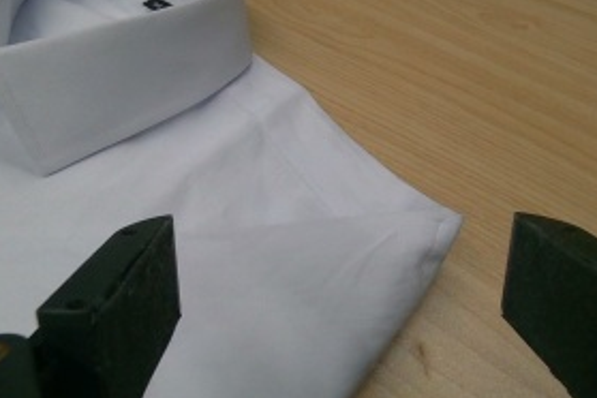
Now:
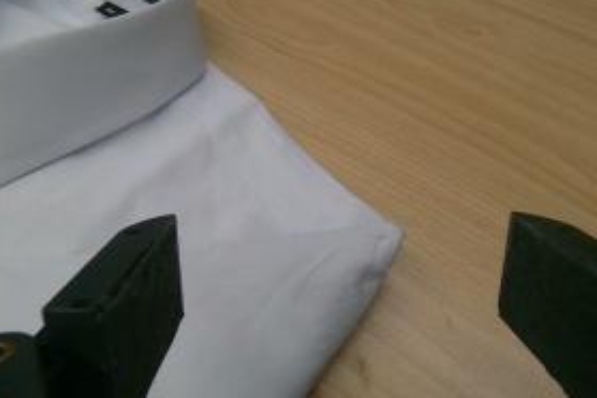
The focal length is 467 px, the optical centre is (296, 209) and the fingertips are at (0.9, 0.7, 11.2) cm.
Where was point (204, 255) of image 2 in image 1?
[256, 239]
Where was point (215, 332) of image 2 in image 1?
[269, 314]
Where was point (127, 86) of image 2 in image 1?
[178, 75]
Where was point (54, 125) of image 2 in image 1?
[109, 112]
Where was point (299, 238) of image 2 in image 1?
[354, 222]
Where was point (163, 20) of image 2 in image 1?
[211, 12]
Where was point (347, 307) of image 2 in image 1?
[409, 288]
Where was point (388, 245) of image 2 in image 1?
[447, 228]
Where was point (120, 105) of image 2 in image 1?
[171, 94]
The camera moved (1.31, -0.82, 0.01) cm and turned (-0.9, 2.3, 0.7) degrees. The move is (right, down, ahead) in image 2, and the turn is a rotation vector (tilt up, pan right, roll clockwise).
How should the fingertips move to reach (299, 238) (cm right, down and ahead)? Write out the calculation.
Same point in image 1: (354, 222)
Lens distortion: small
With the camera's turn undone = (354, 222) rotated by (0.9, -2.3, -0.7) degrees = (335, 214)
Parallax in x = 335 - 299 = 36 px
Pixels from centre = 335 - 296 = 39 px
Depth = (focal length * move right - pixels from centre * move ahead) / parallax = (467 * 1.31 - 39 * 0.01) / 36 = (611.77 - 0.39) / 36 = 611.38 / 36 = 17.0 cm
Right of the camera = (x - centre x) * depth / focal length = (299 - 296) * 17.0 / 467 = 0.1 cm
Down from the camera = (y - centre y) * depth / focal length = (238 - 209) * 17.0 / 467 = 1.1 cm
Offset = (right, down, depth) - fingertips = (0.1, 1.1, 17.0) - (0.9, 0.7, 11.2) = (-0.8, 0.4, 5.8) cm
Would the fingertips close on that exact spot? no
